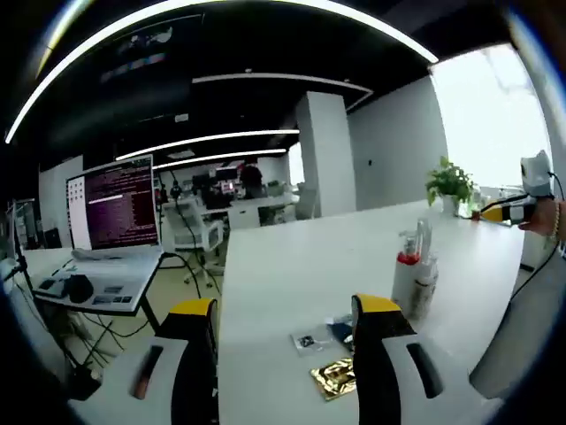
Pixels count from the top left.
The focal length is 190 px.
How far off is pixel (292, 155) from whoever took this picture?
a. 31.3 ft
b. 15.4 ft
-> b
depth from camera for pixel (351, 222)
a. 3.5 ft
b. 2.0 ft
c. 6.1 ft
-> a
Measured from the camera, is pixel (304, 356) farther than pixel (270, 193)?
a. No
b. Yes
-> a
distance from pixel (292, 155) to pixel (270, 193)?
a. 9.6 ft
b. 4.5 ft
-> b
